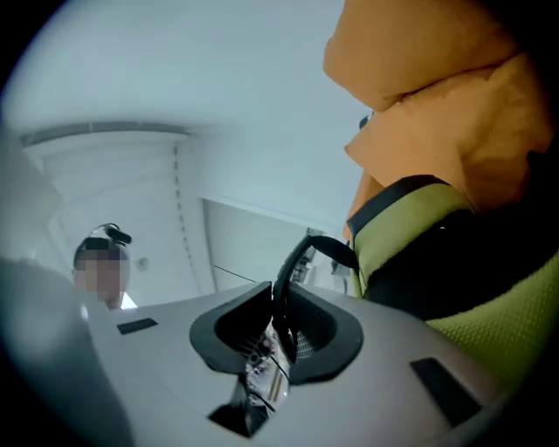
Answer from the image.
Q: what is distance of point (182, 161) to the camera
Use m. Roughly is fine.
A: 1.66 m
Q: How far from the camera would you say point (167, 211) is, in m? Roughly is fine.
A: 1.73 m
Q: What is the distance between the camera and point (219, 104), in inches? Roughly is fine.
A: 27 in
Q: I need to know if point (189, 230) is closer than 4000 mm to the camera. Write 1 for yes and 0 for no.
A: 1
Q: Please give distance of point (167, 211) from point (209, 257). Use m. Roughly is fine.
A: 1.32 m
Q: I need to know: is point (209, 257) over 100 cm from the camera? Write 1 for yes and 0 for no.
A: 1
